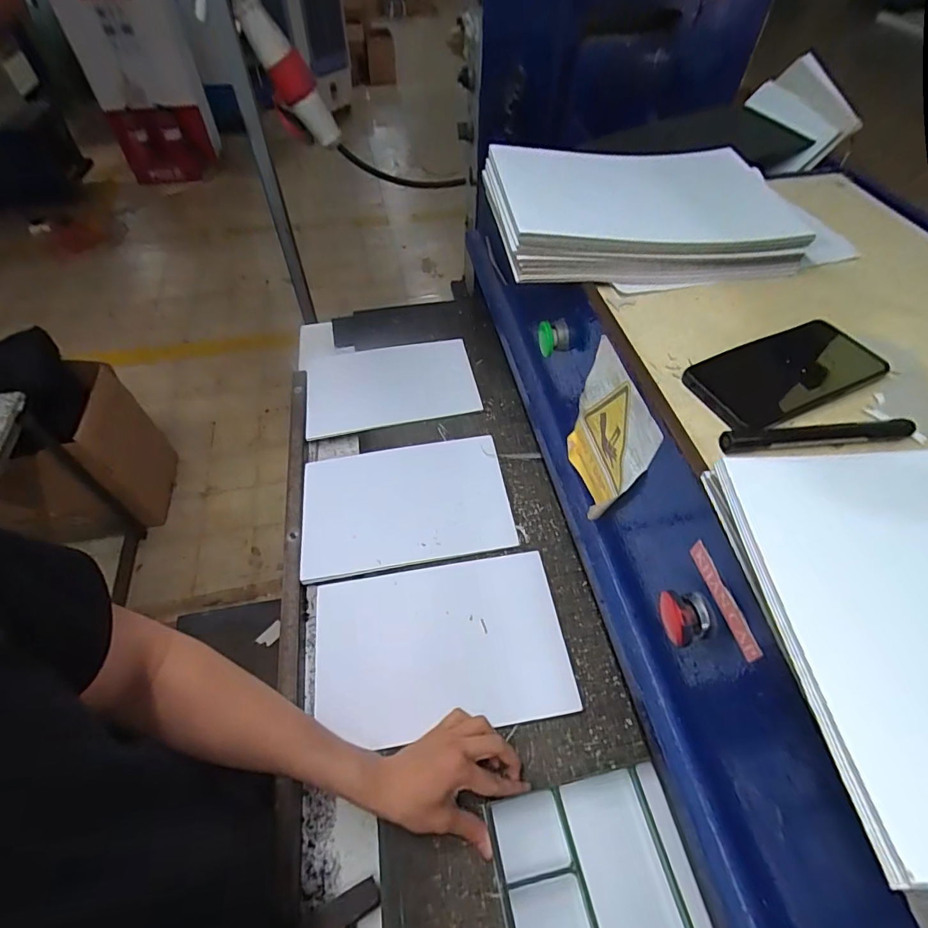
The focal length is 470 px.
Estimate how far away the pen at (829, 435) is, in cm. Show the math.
Edge pixels: (718, 442), (915, 428)
True size across the line of sight ≈ 14.8 cm
Apparent size = √((915 − 718)² + (442 − 428)²) = 197 px
Distance = focal length × true size / apparent size = 470 × 14.8 / 197 = 35.3 cm
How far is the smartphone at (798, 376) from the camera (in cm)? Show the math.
Edge pixels: (681, 378), (888, 364)
True size across the line of sight ≈ 17.4 cm
Apparent size = √((888 − 681)² + (378 − 364)²) = 207 px
Distance = focal length × true size / apparent size = 470 × 17.4 / 207 = 39.5 cm
